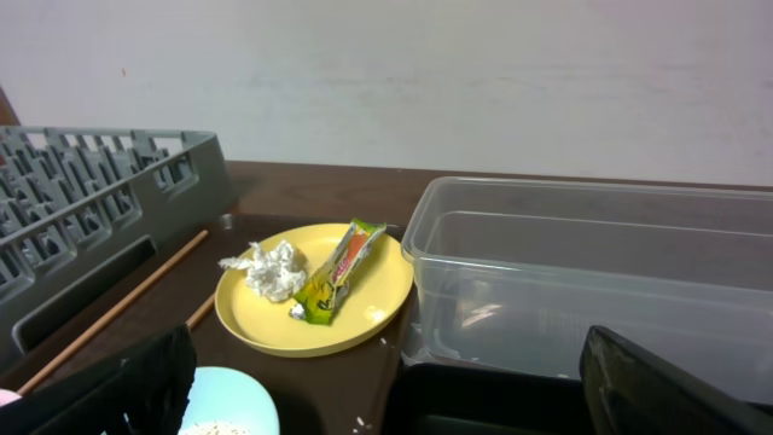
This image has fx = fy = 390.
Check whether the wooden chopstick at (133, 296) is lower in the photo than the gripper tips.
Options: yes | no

no

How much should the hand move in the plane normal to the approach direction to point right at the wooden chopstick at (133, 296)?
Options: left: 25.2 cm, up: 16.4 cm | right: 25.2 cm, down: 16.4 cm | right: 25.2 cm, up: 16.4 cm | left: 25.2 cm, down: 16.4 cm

left: 25.2 cm, down: 16.4 cm

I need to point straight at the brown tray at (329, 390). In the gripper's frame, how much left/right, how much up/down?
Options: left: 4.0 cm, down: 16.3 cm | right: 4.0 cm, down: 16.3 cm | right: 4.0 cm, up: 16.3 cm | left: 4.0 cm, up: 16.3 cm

left: 4.0 cm, down: 16.3 cm

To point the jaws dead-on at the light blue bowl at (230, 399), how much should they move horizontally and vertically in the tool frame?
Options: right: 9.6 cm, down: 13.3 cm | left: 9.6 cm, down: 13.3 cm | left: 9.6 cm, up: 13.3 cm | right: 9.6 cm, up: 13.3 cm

left: 9.6 cm, down: 13.3 cm

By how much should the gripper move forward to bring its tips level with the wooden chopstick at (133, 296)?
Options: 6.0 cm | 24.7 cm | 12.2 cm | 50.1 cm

24.7 cm

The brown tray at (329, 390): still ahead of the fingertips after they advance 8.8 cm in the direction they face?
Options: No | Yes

Yes

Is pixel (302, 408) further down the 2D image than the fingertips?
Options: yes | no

yes

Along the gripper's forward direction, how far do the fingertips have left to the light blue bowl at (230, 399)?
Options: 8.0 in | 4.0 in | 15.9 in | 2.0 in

4.0 in

